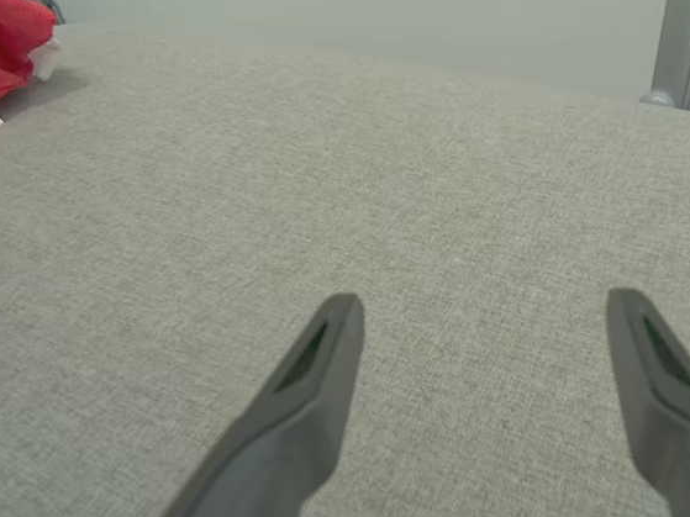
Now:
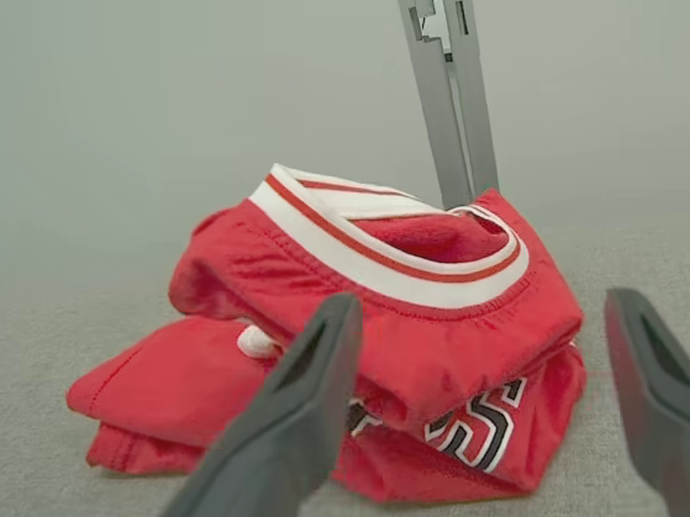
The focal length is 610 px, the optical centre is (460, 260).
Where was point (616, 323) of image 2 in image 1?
on the gripper
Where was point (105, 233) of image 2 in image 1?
out of view
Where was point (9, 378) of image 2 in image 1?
[126, 140]
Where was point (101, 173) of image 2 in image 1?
out of view
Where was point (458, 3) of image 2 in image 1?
out of view
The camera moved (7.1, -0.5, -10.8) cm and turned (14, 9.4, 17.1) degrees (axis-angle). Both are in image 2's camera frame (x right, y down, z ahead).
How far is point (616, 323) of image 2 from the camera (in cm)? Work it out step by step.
In image 1: it moves with the camera, so can't triangulate
Estimated depth: about 10.1 cm
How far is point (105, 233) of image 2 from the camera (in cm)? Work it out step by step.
In image 1: out of view, so can't triangulate
Estimated depth: about 86.5 cm
